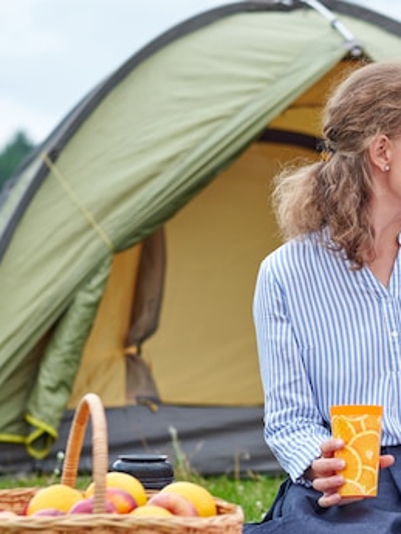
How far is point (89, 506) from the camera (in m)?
2.492
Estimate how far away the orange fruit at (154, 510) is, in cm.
247.9
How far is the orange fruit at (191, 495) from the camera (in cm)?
269.7
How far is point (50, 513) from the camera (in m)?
2.492
